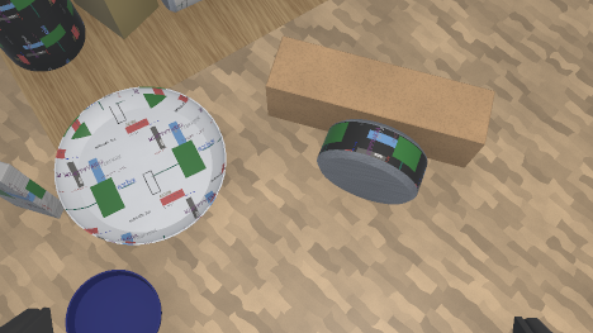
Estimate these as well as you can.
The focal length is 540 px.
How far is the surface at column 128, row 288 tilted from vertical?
90 deg
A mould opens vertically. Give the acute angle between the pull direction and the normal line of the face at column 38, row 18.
90 deg
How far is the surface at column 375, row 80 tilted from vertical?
90 deg
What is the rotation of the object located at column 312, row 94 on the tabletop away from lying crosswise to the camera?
16 deg
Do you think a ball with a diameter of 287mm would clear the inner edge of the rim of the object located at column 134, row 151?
no
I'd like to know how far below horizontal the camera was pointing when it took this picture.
69 deg
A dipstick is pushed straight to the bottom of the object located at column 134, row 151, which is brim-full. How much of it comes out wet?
14mm
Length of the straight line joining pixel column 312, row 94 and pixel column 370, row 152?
80mm
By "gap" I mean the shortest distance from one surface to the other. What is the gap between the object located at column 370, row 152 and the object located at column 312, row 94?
15mm
